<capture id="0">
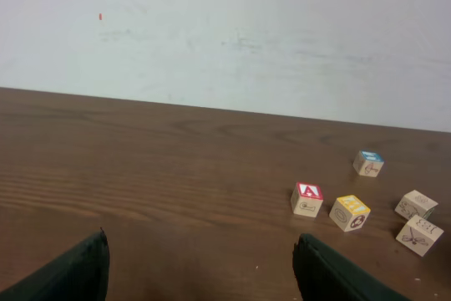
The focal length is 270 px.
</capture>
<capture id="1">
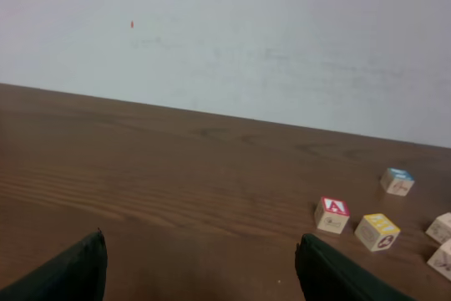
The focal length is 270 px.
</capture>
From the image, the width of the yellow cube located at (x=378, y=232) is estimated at 4 cm.
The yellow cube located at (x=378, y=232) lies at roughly 31 cm from the camera.
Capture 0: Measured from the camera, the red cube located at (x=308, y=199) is 34 cm away.
